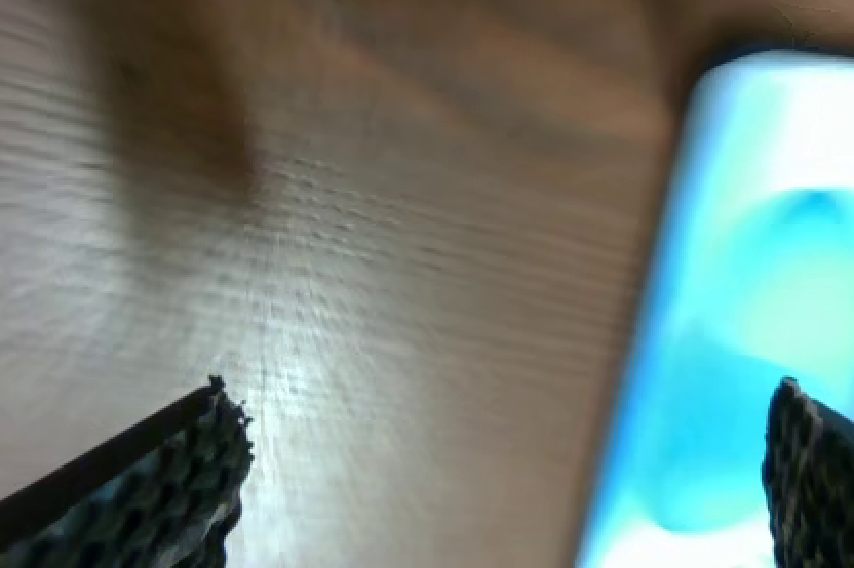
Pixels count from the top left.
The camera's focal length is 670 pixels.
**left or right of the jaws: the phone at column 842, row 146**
right

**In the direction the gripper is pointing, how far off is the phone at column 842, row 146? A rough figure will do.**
7 centimetres

